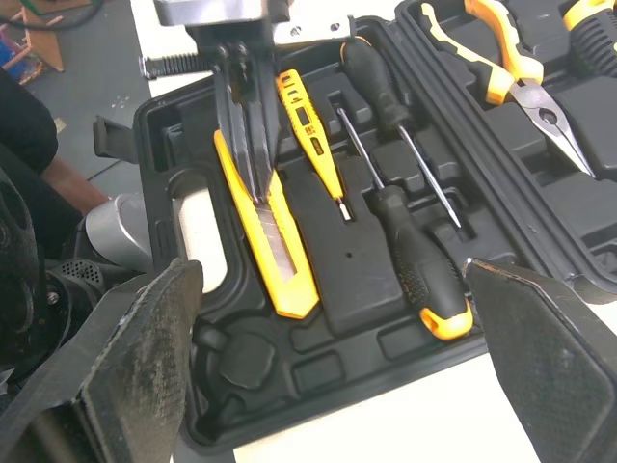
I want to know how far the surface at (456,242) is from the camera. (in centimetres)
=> The depth is 19.2 centimetres.
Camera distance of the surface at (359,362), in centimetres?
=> 18.4 centimetres.
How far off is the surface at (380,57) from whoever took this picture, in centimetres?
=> It's roughly 25.0 centimetres from the lens.
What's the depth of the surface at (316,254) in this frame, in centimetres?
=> Its depth is about 20.6 centimetres.
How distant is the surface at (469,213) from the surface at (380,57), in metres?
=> The distance is about 0.123 metres.
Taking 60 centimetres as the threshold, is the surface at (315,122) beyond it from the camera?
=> No.
